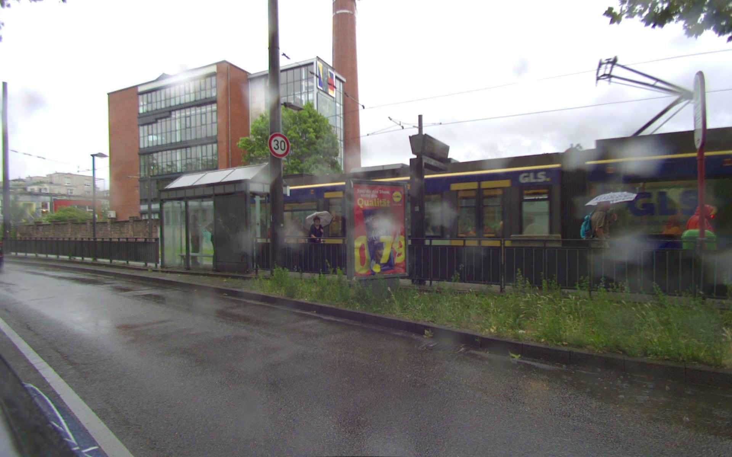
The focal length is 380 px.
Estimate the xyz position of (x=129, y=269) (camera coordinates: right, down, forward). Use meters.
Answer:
(-8.26, 1.46, 13.60)

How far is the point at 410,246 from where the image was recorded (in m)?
7.78

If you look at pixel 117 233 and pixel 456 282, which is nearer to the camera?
pixel 456 282

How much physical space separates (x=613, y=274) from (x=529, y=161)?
397 centimetres

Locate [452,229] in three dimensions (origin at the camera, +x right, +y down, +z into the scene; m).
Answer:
(2.45, 0.04, 10.14)

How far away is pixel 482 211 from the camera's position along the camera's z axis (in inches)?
388

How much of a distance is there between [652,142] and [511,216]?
3.28 m

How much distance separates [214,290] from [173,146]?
3721 centimetres

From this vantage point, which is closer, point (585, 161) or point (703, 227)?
point (703, 227)

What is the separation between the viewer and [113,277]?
43.1 feet

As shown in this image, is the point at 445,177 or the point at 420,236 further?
the point at 445,177

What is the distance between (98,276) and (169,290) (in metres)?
5.60

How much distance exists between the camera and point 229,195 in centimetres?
1328

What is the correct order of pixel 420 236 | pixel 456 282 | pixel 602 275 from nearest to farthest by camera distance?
pixel 602 275, pixel 456 282, pixel 420 236

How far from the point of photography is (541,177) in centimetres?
926

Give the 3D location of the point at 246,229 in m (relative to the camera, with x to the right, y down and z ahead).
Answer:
(-3.15, 0.07, 10.55)

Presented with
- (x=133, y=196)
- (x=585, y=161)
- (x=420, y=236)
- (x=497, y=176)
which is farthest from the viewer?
(x=133, y=196)

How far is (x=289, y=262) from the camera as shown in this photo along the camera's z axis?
973 cm

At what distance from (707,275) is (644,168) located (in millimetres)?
3263

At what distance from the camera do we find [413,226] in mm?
8092

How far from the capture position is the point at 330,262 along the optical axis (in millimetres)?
9121

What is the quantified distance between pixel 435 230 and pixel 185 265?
8.48 meters

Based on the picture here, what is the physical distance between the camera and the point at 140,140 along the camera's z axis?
43860 mm
